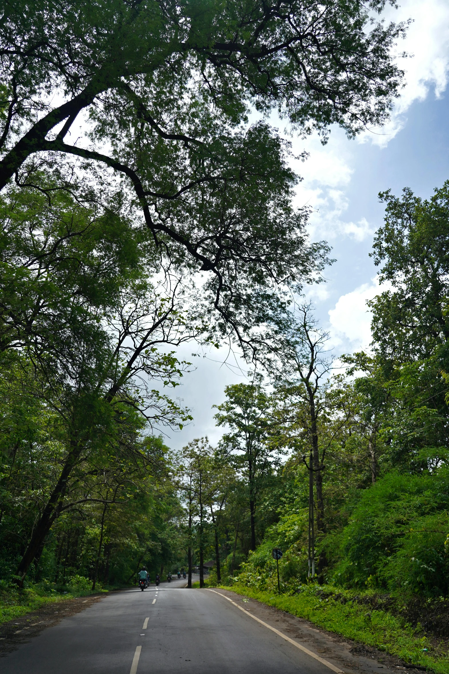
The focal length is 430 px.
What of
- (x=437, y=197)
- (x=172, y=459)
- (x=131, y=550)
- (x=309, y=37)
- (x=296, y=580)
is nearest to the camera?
(x=309, y=37)

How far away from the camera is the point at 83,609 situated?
47.1 feet

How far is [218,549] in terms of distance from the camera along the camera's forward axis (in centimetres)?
4472

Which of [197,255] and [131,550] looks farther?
[131,550]

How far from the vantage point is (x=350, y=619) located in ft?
31.3

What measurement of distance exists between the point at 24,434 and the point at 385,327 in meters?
16.5

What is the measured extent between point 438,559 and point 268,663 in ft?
14.5

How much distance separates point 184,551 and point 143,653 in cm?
5911

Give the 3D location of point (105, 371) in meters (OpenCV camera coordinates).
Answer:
(-1.88, 0.55, 6.70)

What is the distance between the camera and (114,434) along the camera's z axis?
7270 mm

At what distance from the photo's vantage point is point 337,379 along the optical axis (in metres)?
18.2

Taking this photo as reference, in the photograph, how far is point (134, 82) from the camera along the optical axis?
6.86 metres

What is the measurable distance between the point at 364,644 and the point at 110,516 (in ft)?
70.7

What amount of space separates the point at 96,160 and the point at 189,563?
47360 millimetres

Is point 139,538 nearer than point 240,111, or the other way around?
point 240,111

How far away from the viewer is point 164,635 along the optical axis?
8.91 metres

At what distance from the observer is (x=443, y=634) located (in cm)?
734

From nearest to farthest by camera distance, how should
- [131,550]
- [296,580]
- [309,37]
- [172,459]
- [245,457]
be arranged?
[309,37] → [172,459] → [296,580] → [245,457] → [131,550]

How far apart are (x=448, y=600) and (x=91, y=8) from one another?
1107cm

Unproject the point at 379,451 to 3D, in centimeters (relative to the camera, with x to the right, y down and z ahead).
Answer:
(691, 507, 1895)

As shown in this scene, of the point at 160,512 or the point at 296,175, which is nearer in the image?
the point at 296,175

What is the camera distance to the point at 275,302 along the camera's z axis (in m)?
8.10

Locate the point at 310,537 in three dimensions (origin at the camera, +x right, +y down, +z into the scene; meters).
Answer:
(3.17, 7.37, 15.66)
